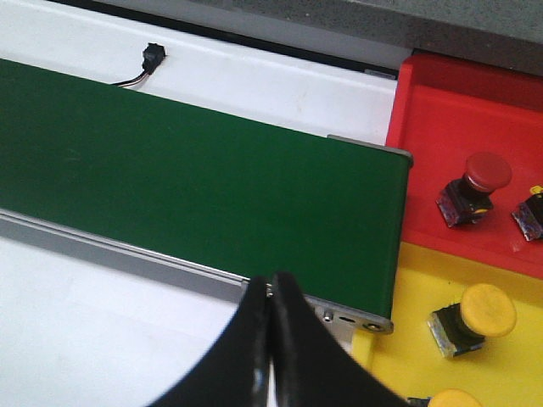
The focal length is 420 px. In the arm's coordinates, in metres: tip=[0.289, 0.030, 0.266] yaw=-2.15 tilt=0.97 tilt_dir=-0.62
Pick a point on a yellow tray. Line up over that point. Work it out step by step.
Yellow tray: at (502, 373)
Spot straight below the gripper: below the image
Gap right in the image ~ 0.196 m
Gap up in the image ~ 0.035 m
Image right, in the arm's axes = (cos(yaw), sin(yaw)) = (cos(-2.15), sin(-2.15)) = (-0.547, -0.837)
Image up, in the arm's axes = (-sin(yaw), cos(yaw)) = (0.837, -0.547)
Move = gap right * image right + gap up * image up = 0.196 * (-0.547, -0.837) + 0.035 * (0.837, -0.547) = (-0.078, -0.183) m
Goal = tip + move = (0.289, 0.030) + (-0.078, -0.183) = (0.211, -0.153) m
Length of the move = sqrt((-0.078)**2 + (-0.183)**2) = 0.199 m
Lined up to begin with (within 0.02 m)? 0.199 >= 0.02, so no
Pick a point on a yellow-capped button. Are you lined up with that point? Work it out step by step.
Yellow-capped button: at (487, 309)
Spot straight below the gripper: below the image
Gap right in the image ~ 0.156 m
Gap up in the image ~ 0.061 m
Image right, in the arm's axes = (cos(yaw), sin(yaw)) = (cos(-2.15), sin(-2.15)) = (-0.547, -0.837)
Image up, in the arm's axes = (-sin(yaw), cos(yaw)) = (0.837, -0.547)
Move = gap right * image right + gap up * image up = 0.156 * (-0.547, -0.837) + 0.061 * (0.837, -0.547) = (-0.034, -0.164) m
Goal = tip + move = (0.289, 0.030) + (-0.034, -0.164) = (0.255, -0.134) m
Length of the move = sqrt((-0.034)**2 + (-0.164)**2) = 0.167 m
Lined up (within 0.02 m)? 0.167 >= 0.02, so no
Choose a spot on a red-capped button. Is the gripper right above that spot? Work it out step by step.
Red-capped button: at (489, 173)
Spot straight below the gripper: below the image
Gap right in the image ~ 0.189 m
Gap up in the image ~ 0.176 m
Image right, in the arm's axes = (cos(yaw), sin(yaw)) = (cos(-2.15), sin(-2.15)) = (-0.547, -0.837)
Image up, in the arm's axes = (-sin(yaw), cos(yaw)) = (0.837, -0.547)
Move = gap right * image right + gap up * image up = 0.189 * (-0.547, -0.837) + 0.176 * (0.837, -0.547) = (0.044, -0.254) m
Goal = tip + move = (0.289, 0.030) + (0.044, -0.254) = (0.333, -0.224) m
Length of the move = sqrt(0.044**2 + (-0.254)**2) = 0.258 m
Lined up (within 0.02 m)? 0.258 >= 0.02, so no
